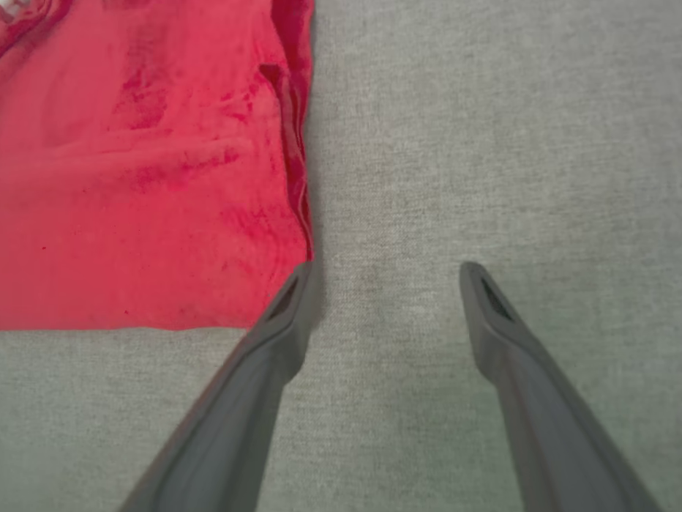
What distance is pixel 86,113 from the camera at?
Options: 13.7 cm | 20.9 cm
20.9 cm
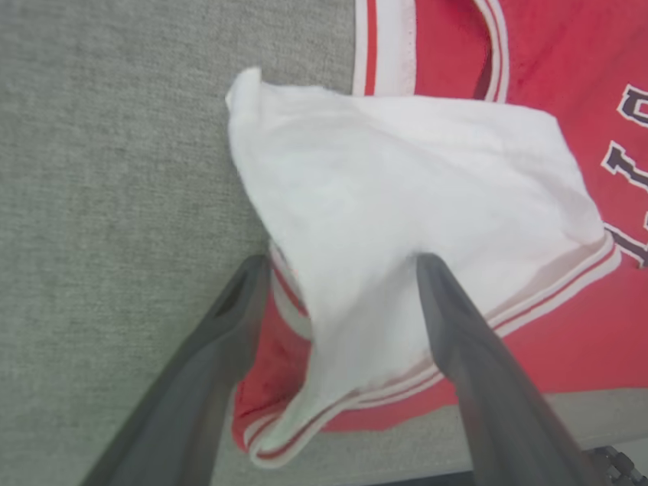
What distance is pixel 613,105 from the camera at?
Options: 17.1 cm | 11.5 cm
17.1 cm
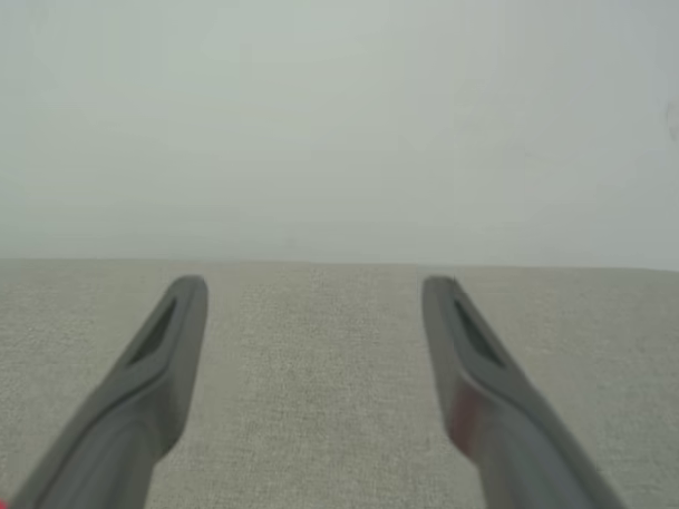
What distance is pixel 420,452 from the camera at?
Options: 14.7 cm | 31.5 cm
31.5 cm
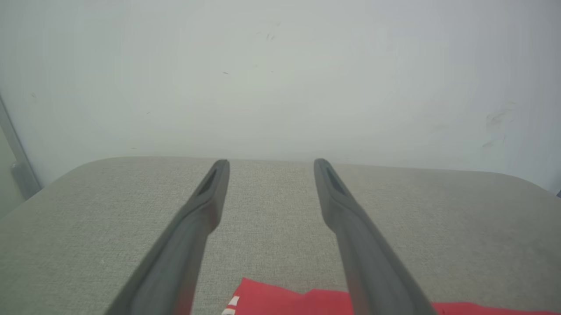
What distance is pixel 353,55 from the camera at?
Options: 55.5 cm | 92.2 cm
55.5 cm
